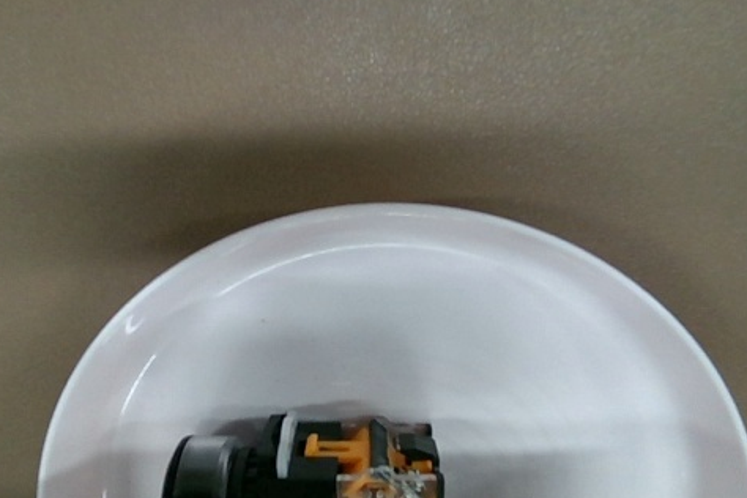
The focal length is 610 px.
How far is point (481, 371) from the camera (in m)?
0.160
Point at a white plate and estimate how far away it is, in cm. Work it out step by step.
Pixel: (569, 401)
Opposite edges: (48, 437), (746, 437)
Size in the image = 746 - 48 = 698 px
Real size ≈ 17.5 cm
Depth = focal length * real size / size in the image = 610 * 17.5 / 698 = 15.3 cm
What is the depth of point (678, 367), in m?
0.151
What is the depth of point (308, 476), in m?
0.145
